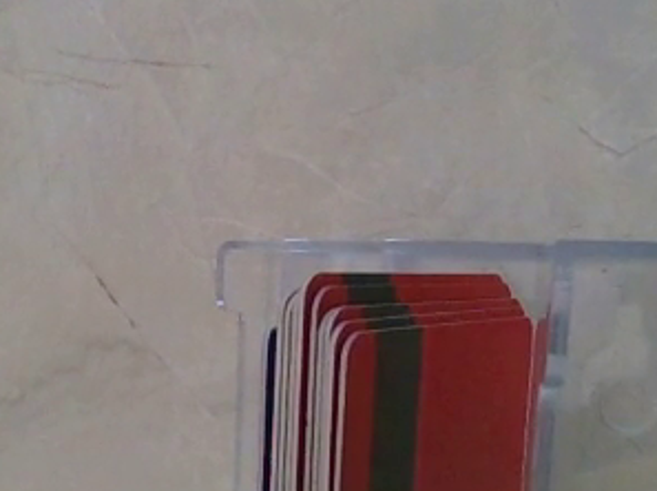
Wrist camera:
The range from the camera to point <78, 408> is 22.6 cm.
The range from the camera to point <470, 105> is 19.0 cm.
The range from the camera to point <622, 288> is 17.7 cm.
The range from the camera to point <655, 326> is 17.4 cm.
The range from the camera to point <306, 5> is 20.4 cm.
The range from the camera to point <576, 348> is 18.0 cm.
